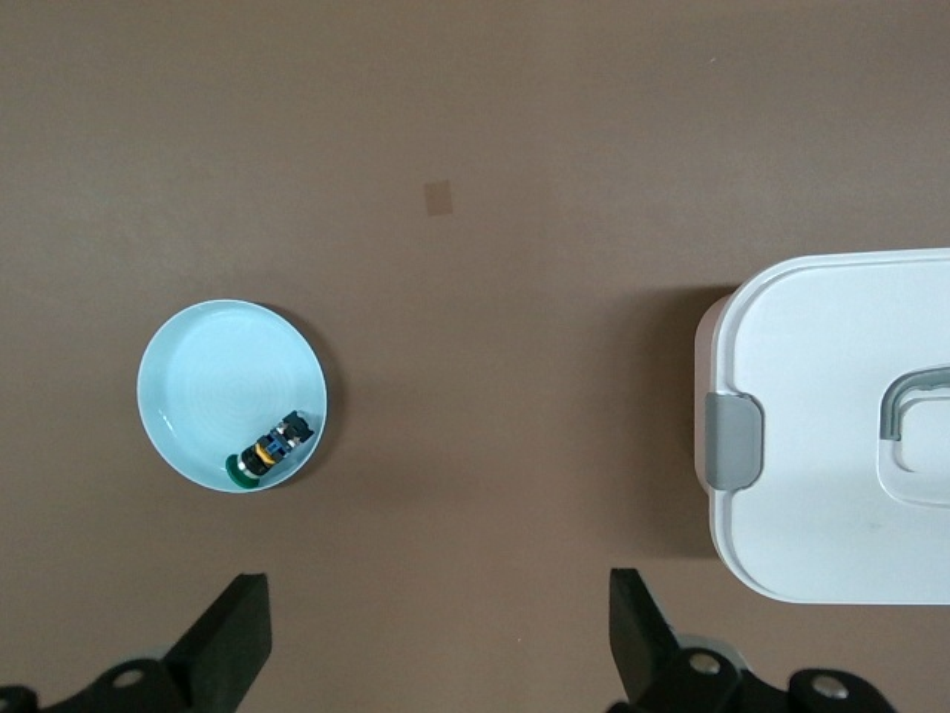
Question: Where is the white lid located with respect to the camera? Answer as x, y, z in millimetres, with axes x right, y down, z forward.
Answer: 226, -13, 365

